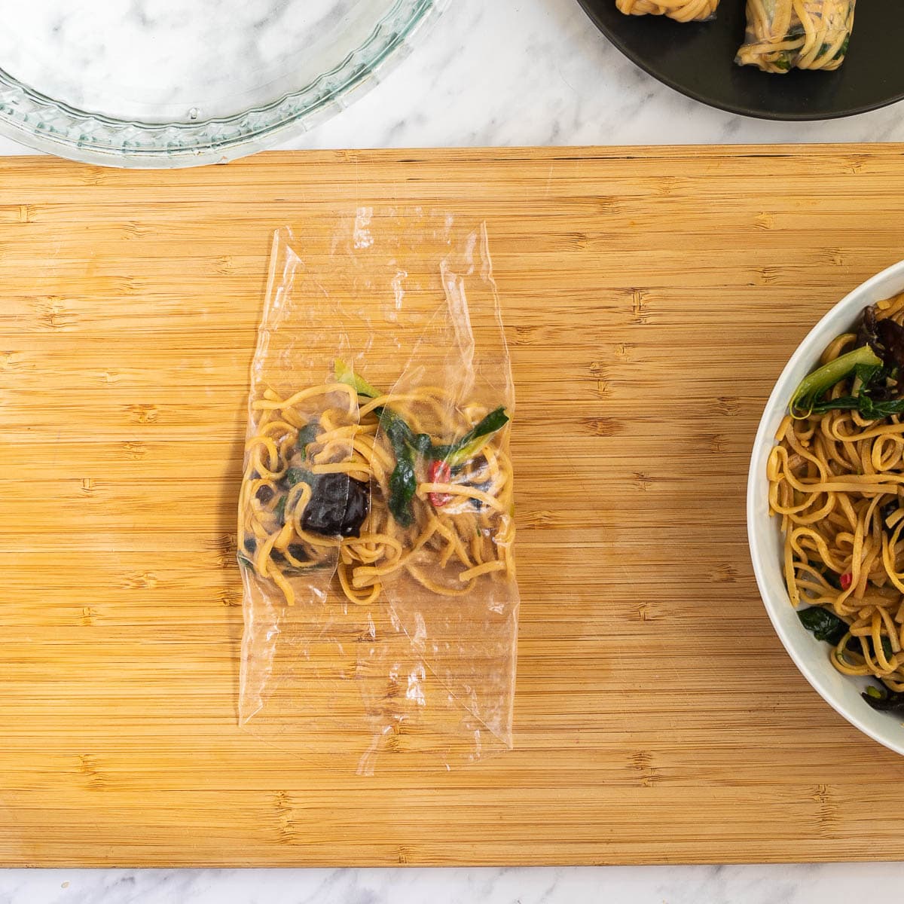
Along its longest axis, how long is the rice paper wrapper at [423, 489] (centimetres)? Looks like 21.8 centimeters.
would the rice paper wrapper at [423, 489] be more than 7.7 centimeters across Yes.
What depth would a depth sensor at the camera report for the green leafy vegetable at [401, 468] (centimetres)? About 49.2 centimeters from the camera.
